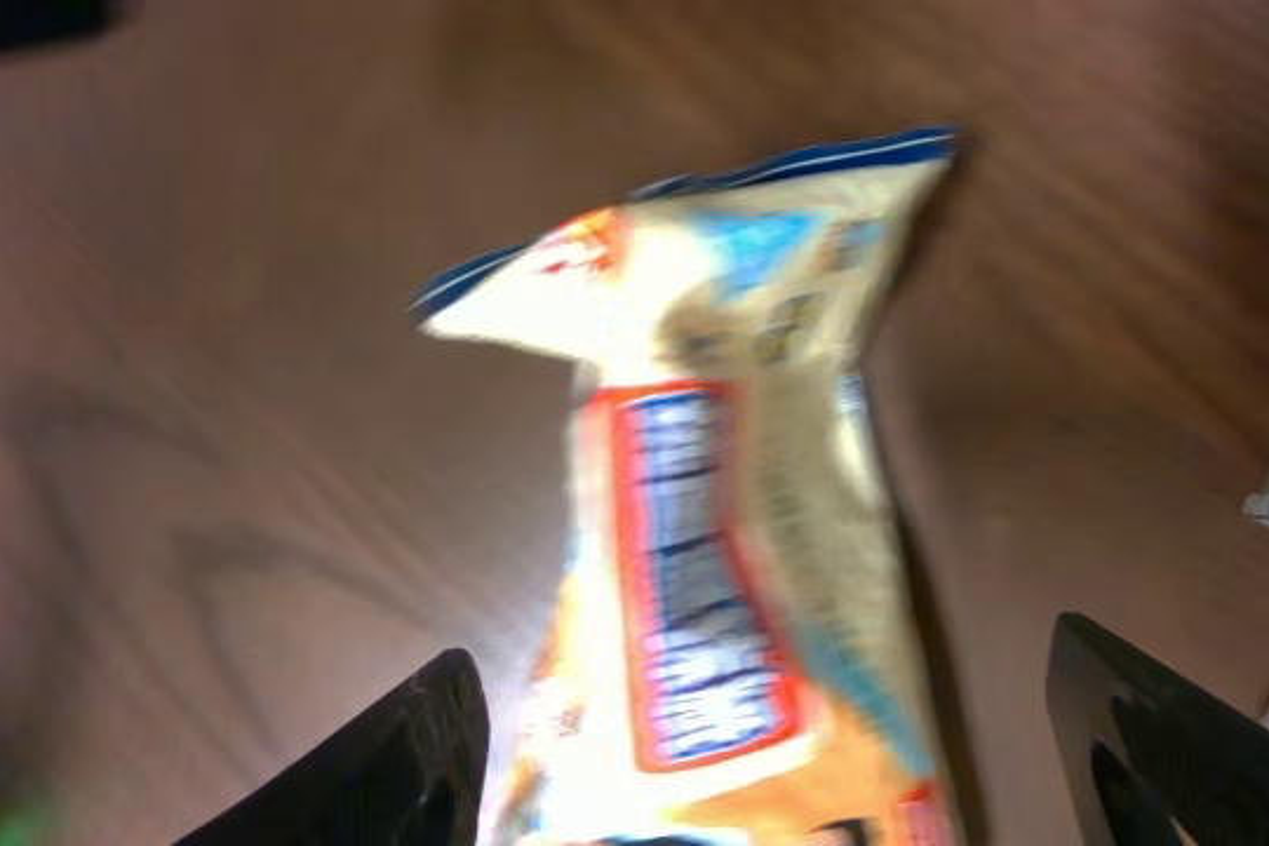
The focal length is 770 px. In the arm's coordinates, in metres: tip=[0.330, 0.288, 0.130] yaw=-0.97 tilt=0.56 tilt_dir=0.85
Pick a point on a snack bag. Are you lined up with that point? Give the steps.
Snack bag: pixel (692, 694)
Spot straight below the gripper: (811, 587)
Error right in the image ~ -0.020 m
Error up in the image ~ -0.015 m
Image right, in the arm's axes = (cos(yaw), sin(yaw)) = (cos(-0.97), sin(-0.97)) = (0.565, -0.825)
Image up, in the arm's axes = (-sin(yaw), cos(yaw)) = (0.825, 0.565)
Move = error right * image right + error up * image up = -0.020 * (0.565, -0.825) + (-0.015) * (0.825, 0.565) = (-0.024, 0.008) m
Goal = tip + move = (0.330, 0.288) + (-0.024, 0.008) = (0.306, 0.296) m
Length of the move = sqrt((-0.024)**2 + 0.008**2) = 0.025 m
Lined up (within 0.02 m)? 0.025 >= 0.02, so no
